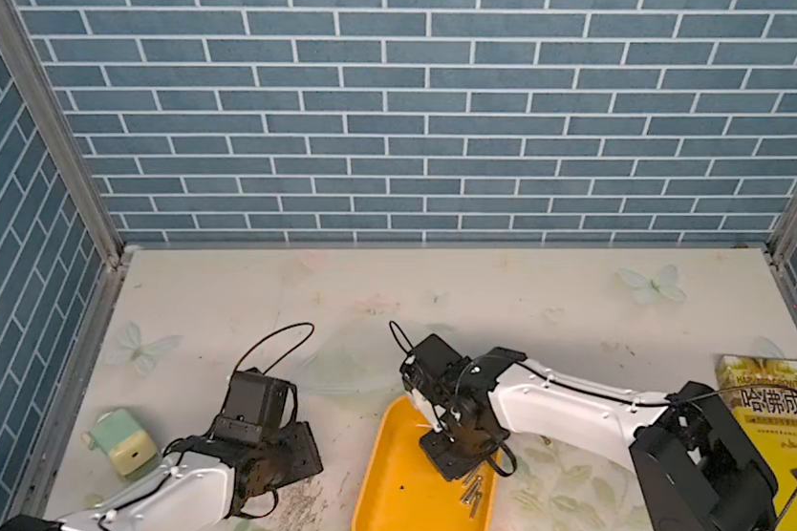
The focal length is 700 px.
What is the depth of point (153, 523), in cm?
52.7
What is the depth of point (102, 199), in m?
1.181
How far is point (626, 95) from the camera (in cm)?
104.5
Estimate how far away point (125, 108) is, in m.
1.057
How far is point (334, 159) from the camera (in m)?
1.134
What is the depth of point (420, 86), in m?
1.029
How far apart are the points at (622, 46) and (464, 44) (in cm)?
22.1
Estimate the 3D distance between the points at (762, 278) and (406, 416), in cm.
69.4
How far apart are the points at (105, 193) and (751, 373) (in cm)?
106.6
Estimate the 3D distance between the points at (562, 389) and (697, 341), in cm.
55.5
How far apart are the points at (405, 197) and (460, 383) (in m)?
0.544
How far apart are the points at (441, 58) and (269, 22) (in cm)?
23.9
